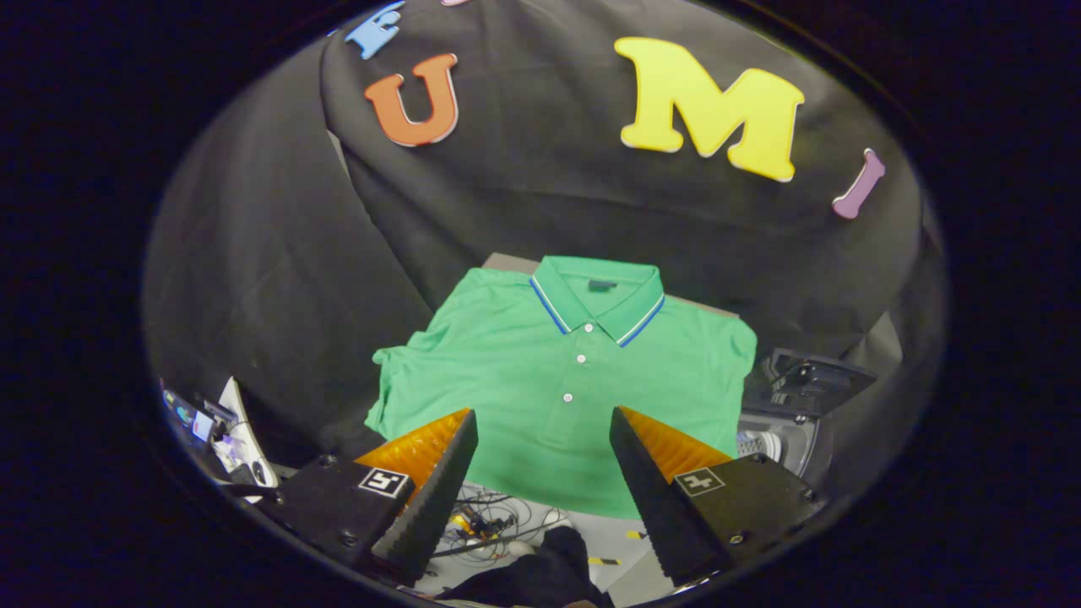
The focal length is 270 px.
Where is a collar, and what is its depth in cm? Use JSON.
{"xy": [625, 319], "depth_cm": 29.0}
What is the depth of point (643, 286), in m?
0.31
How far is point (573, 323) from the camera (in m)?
0.30
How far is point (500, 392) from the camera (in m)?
0.25
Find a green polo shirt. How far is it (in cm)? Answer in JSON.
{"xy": [557, 344], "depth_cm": 28.3}
